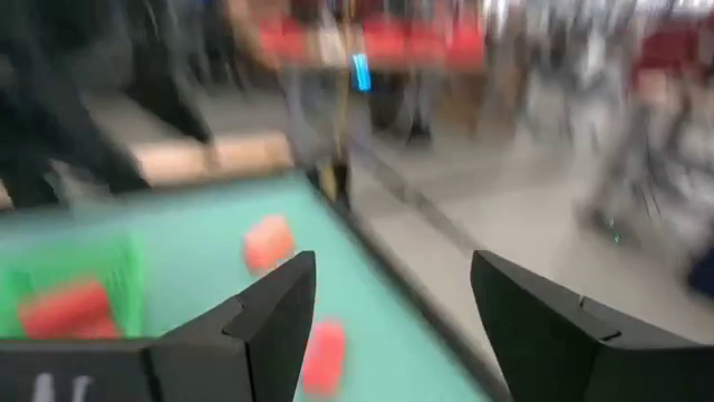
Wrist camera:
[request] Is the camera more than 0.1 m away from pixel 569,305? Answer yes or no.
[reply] no
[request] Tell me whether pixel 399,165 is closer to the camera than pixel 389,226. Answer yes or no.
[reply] no
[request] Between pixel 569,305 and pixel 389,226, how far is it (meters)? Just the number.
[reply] 2.03
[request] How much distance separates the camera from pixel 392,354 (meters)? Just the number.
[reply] 0.35
